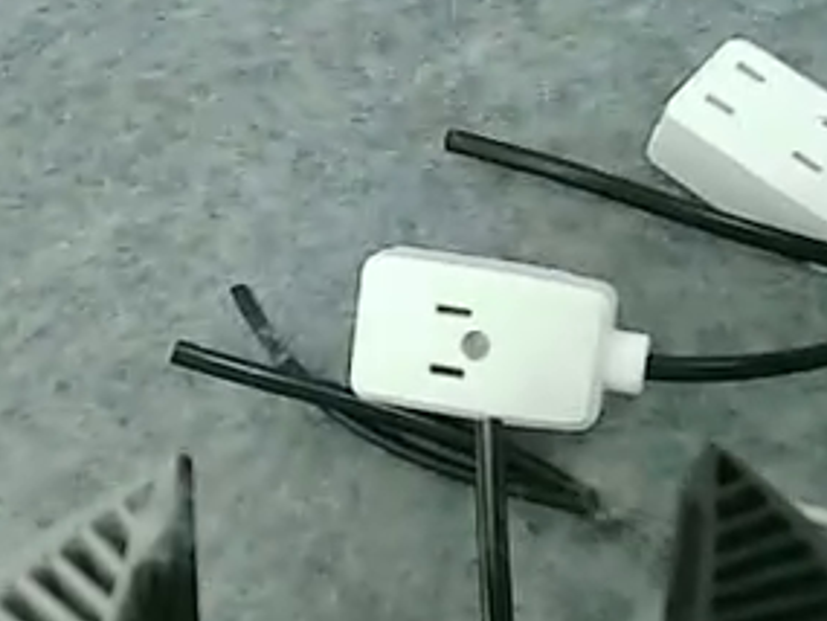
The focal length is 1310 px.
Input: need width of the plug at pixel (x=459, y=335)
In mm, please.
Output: Around 30 millimetres, I'd say.
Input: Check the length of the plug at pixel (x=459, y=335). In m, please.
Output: That's around 0.056 metres.
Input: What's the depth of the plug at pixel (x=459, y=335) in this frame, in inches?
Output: The plug at pixel (x=459, y=335) sits about 10.0 inches away.
